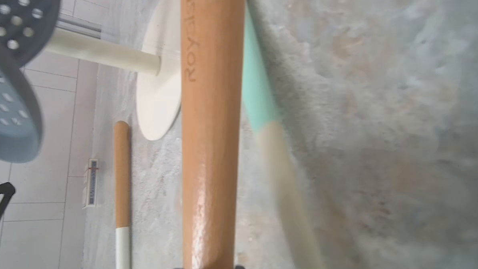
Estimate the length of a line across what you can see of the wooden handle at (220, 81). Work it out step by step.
True size ≈ 1.5 cm
Edge pixels: (182, 81), (241, 81)
Size in the image = 241 - 182 = 59 px
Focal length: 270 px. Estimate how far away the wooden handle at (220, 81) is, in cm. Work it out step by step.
Distance = focal length · true size / size in the image = 270 · 1.5 / 59 = 6.9 cm
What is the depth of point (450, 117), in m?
0.078
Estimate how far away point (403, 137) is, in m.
0.088
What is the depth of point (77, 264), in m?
0.679
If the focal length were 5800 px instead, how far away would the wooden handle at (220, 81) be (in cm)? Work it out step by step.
Distance = focal length · true size / size in the image = 5800 · 1.5 / 59 = 147.5 cm
